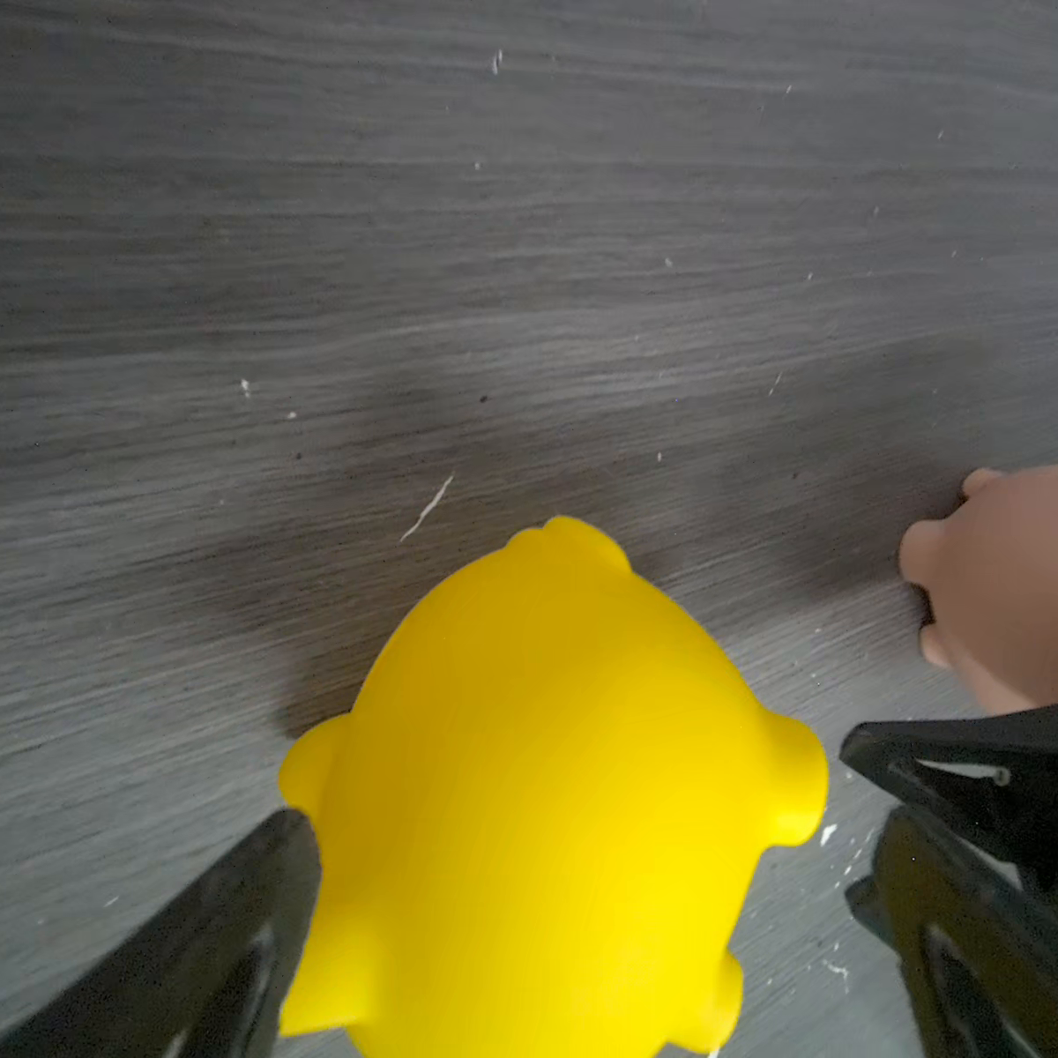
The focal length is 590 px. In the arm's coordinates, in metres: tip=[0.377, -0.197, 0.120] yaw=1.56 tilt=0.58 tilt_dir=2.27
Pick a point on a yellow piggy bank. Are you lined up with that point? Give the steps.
Yellow piggy bank: at (549, 791)
Where the gripper would land: (576, 830)
Offset right in the image ≈ -0.003 m
Offset up in the image ≈ 0.005 m
Image right, in the arm's axes = (cos(yaw), sin(yaw)) = (cos(1.56), sin(1.56)) = (0.011, 1.000)
Image up, in the arm's axes = (-sin(yaw), cos(yaw)) = (-1.000, 0.011)
Move = offset right · image right + offset up · image up = -0.003 · (0.011, 1.000) + 0.005 · (-1.000, 0.011) = (-0.005, -0.003) m
Goal = tip + move = (0.377, -0.197) + (-0.005, -0.003) = (0.372, -0.200) m
Distance to move = √((-0.005)² + (-0.003)²) = 0.006 m
Lined up (within 0.02 m)? 0.006 < 0.02, so yes
